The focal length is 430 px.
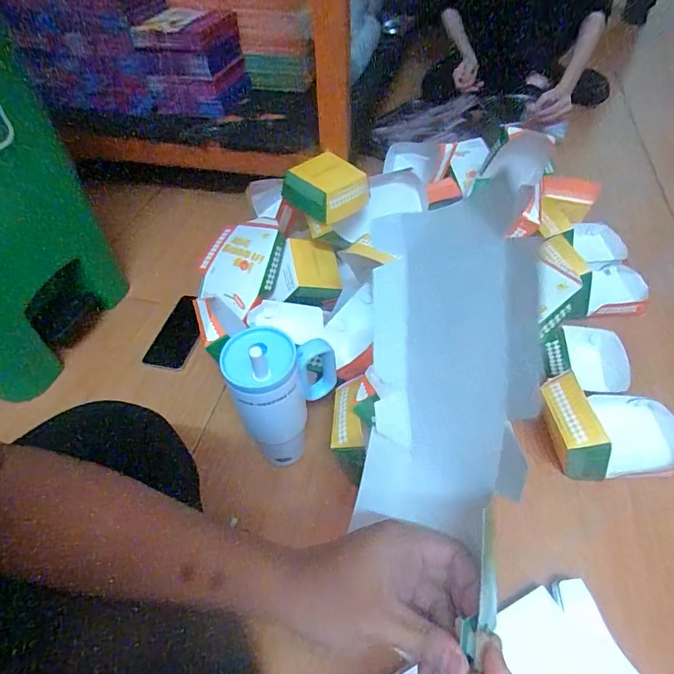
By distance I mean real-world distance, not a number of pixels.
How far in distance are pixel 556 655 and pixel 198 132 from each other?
1.028m

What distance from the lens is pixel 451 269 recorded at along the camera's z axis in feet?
1.996

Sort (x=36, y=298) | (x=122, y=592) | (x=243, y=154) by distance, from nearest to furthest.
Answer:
(x=122, y=592) < (x=36, y=298) < (x=243, y=154)

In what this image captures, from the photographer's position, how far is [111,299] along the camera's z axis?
834 mm

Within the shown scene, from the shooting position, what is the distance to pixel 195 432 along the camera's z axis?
65.5cm

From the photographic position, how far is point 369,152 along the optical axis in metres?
1.107

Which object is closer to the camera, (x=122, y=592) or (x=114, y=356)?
(x=122, y=592)

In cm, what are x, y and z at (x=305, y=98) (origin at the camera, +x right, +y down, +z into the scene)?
(-5.1, -39.4, 71.8)

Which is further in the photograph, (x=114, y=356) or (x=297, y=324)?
(x=114, y=356)

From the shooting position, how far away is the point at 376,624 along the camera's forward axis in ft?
0.848

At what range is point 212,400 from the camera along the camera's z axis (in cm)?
68.4

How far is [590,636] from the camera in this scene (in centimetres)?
44.9

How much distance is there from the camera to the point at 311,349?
0.512 m

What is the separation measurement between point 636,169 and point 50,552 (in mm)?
1211

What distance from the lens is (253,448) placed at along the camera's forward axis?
65.5 cm

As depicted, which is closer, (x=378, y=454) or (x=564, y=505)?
(x=564, y=505)

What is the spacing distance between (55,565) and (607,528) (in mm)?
571

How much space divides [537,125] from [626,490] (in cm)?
74.5

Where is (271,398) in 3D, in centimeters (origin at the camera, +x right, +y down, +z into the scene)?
(-7.0, 6.7, 46.7)

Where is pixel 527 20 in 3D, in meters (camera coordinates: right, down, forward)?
(0.428, -0.710, 0.973)

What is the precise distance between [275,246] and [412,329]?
246mm

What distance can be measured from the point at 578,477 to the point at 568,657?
0.199 metres

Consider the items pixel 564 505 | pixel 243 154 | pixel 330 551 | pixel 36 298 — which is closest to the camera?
pixel 330 551
